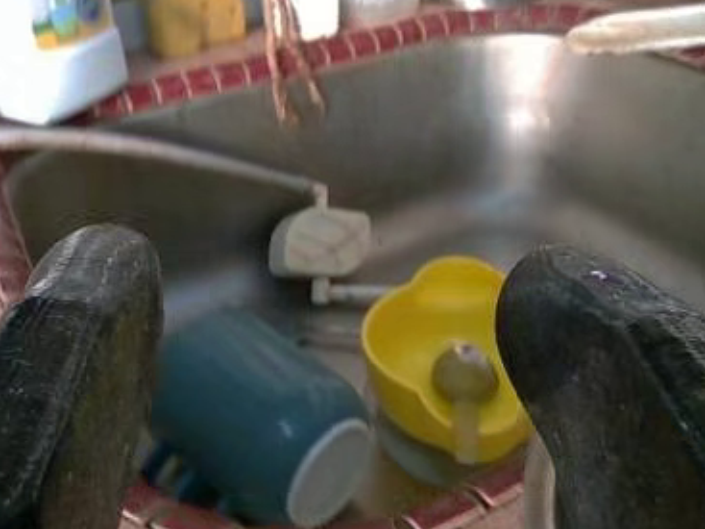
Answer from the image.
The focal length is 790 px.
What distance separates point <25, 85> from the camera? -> About 0.39 meters
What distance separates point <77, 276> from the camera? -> About 0.08 meters
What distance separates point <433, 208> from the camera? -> About 0.60 meters
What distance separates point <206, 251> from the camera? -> About 0.51 meters
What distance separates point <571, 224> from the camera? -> About 0.58 meters
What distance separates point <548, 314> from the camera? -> About 0.09 meters
